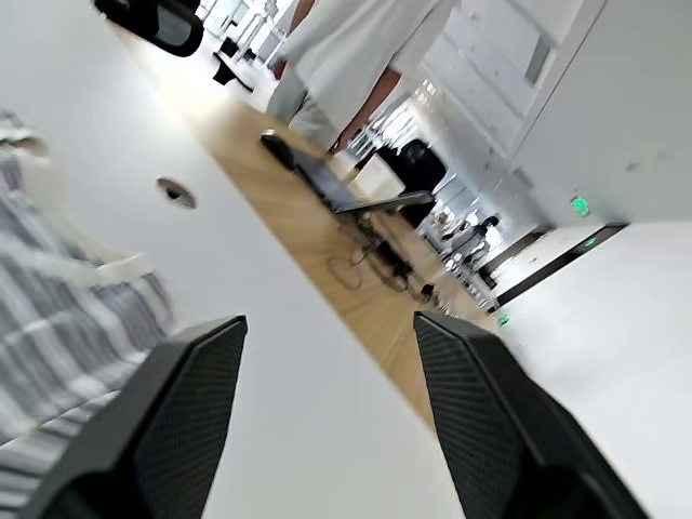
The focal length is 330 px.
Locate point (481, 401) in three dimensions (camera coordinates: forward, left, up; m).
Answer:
(0.066, -0.028, -0.024)

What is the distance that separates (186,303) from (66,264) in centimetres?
8.7

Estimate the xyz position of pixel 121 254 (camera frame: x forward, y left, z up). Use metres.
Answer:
(0.265, 0.178, 0.022)

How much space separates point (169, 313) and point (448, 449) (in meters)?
0.246

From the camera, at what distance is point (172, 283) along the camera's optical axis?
11.37 inches

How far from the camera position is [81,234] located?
0.249 meters

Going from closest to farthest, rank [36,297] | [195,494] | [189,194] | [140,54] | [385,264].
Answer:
[195,494], [36,297], [189,194], [140,54], [385,264]

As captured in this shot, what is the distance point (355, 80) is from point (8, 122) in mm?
1008

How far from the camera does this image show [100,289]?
23.2 centimetres

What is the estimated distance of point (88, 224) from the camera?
26.5 cm

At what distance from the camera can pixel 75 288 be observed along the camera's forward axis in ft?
0.722

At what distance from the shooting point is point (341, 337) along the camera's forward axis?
0.446 m

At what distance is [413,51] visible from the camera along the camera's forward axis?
3.537ft

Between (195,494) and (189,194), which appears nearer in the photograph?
(195,494)

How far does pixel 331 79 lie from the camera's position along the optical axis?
1052mm

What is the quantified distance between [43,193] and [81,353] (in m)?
0.136

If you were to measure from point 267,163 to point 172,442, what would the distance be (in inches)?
26.98

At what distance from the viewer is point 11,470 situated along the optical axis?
144 millimetres

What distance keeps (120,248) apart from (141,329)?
82 millimetres

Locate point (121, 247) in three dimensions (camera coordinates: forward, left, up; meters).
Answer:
(0.275, 0.185, 0.029)

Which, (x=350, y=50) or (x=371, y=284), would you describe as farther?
(x=350, y=50)

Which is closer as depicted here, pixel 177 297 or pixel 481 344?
pixel 481 344

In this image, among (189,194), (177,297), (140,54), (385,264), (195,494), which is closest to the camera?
(195,494)
